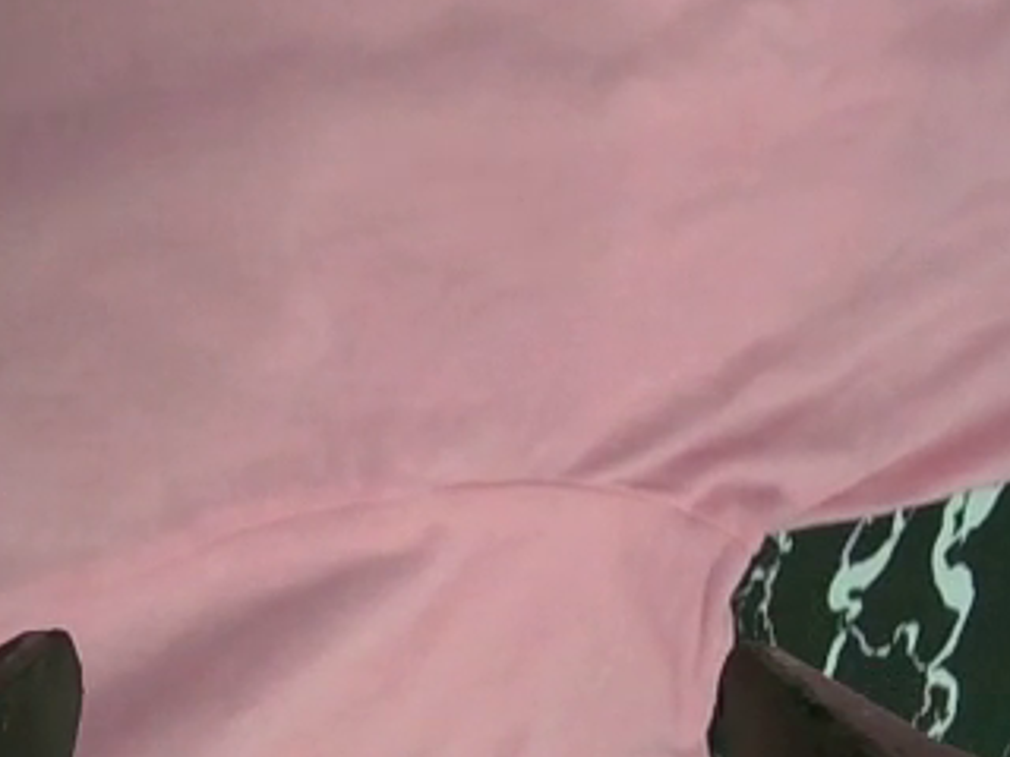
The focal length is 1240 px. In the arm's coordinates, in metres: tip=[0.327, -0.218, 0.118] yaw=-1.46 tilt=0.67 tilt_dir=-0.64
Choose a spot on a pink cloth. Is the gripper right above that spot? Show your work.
Pink cloth: at (295, 216)
Where the gripper would land: (148, 423)
Offset right in the image ≈ 0.029 m
Offset up in the image ≈ 0.036 m
Image right, in the arm's axes = (cos(yaw), sin(yaw)) = (cos(-1.46), sin(-1.46)) = (0.111, -0.994)
Image up, in the arm's axes = (-sin(yaw), cos(yaw)) = (0.994, 0.111)
Move = offset right × image right + offset up × image up = 0.029 × (0.111, -0.994) + 0.036 × (0.994, 0.111) = (0.039, -0.025) m
New position = tip + move = (0.327, -0.218) + (0.039, -0.025) = (0.366, -0.243) m
Length of the move = √(0.039² + (-0.025)²) = 0.046 m
Lined up (within 0.02 m)? 0.046 ≥ 0.02, so no
